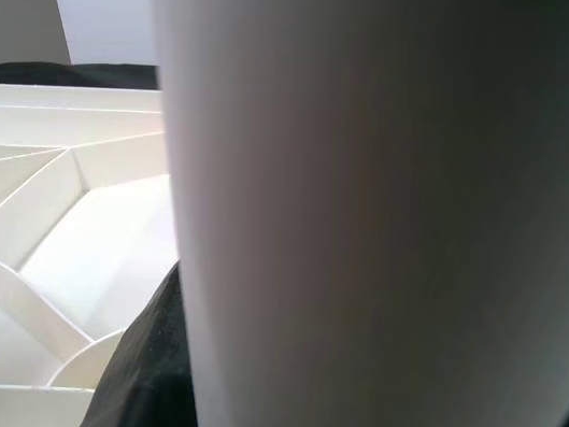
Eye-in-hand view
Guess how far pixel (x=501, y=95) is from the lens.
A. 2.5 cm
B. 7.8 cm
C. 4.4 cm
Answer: C. 4.4 cm
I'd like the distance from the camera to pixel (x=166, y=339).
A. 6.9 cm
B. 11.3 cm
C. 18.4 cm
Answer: A. 6.9 cm
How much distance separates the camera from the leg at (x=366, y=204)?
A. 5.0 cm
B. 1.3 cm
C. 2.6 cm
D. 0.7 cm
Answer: A. 5.0 cm
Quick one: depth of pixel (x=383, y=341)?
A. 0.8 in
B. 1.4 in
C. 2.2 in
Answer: C. 2.2 in
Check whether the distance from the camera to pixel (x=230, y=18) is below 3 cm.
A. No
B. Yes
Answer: A. No
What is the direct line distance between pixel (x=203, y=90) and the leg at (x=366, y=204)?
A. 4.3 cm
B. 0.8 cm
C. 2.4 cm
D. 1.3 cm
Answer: C. 2.4 cm
